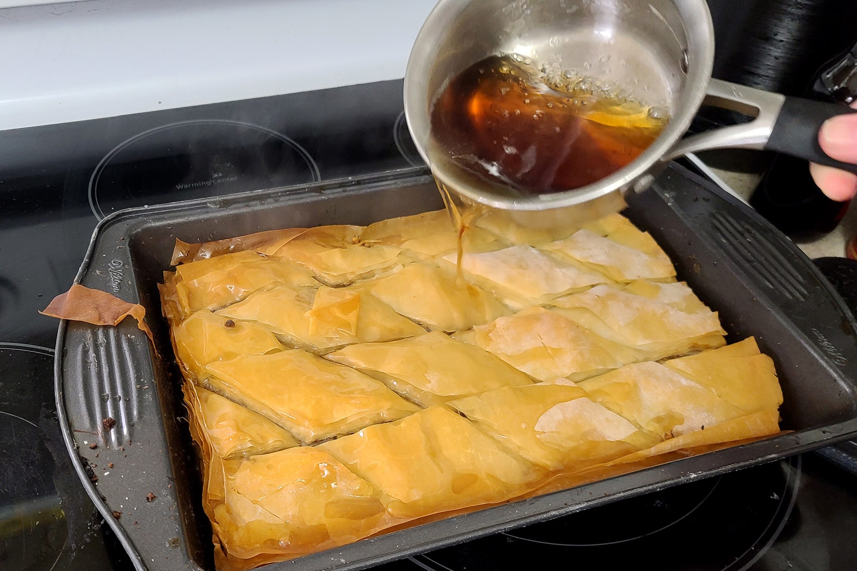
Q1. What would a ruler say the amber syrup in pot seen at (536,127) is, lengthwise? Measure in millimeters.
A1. 114 mm.

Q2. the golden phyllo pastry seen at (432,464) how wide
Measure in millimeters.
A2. 55 mm.

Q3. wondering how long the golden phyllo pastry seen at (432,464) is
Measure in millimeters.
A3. 110 mm.

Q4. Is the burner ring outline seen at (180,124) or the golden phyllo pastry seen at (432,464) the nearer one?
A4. The golden phyllo pastry.

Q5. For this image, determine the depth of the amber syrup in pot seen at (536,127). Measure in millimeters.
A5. 382 mm.

